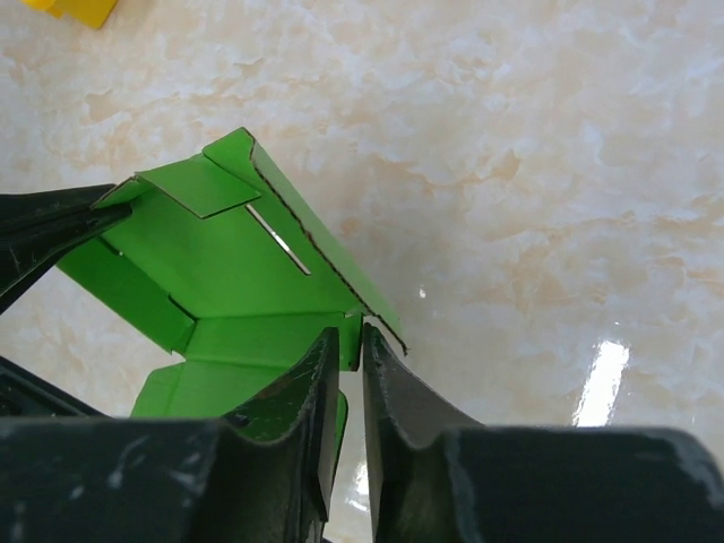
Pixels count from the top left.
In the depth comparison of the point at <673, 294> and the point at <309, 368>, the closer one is the point at <309, 368>.
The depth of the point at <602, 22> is 11.0 in.
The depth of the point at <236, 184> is 5.1 in.
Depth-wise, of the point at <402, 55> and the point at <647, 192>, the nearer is the point at <647, 192>.
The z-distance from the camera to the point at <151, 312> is 9.2 in.
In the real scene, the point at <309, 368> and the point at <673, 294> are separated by 9.7 in, point to point.
